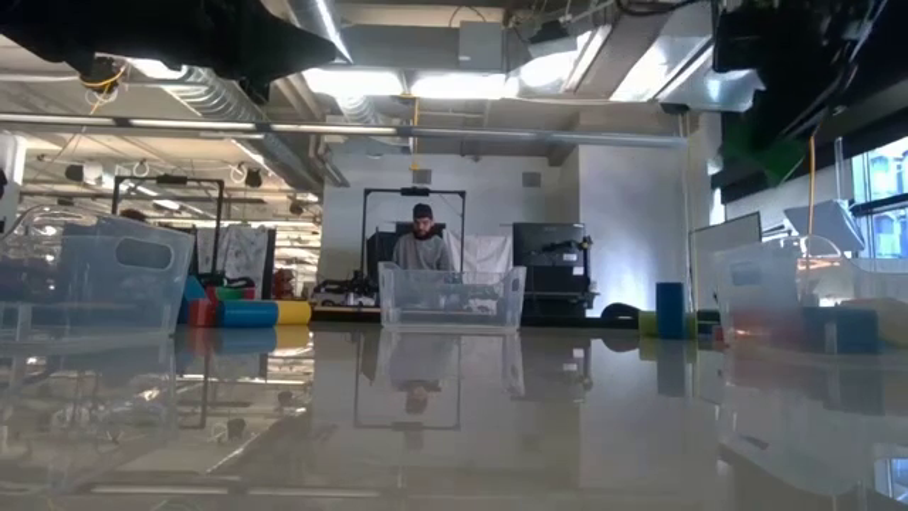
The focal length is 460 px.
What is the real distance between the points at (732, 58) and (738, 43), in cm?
2.1
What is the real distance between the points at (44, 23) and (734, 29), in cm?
58.8
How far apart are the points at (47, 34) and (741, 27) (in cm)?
58.6
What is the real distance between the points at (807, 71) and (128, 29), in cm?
54.8
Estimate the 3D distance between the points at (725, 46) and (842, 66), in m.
0.10
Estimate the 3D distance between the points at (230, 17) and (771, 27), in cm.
45.6
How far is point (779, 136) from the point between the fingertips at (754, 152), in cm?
2.1
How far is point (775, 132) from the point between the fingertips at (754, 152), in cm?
2.1
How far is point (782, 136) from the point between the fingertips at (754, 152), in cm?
2.9
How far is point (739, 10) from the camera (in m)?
0.40
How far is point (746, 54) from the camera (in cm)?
43.4
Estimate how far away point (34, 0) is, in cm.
36.4
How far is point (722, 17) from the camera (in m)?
0.42
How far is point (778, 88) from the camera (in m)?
0.39
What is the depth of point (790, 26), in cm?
39.2
